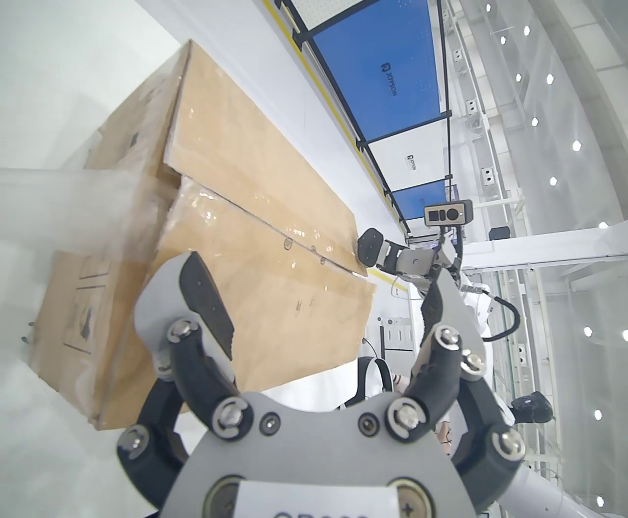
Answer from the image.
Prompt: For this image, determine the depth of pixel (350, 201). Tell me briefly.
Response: I'd say 2.72 m.

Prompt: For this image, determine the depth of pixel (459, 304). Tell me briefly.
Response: I'd say 0.10 m.

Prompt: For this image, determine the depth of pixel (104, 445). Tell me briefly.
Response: I'd say 0.20 m.

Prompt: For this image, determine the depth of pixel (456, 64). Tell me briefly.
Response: I'd say 4.64 m.

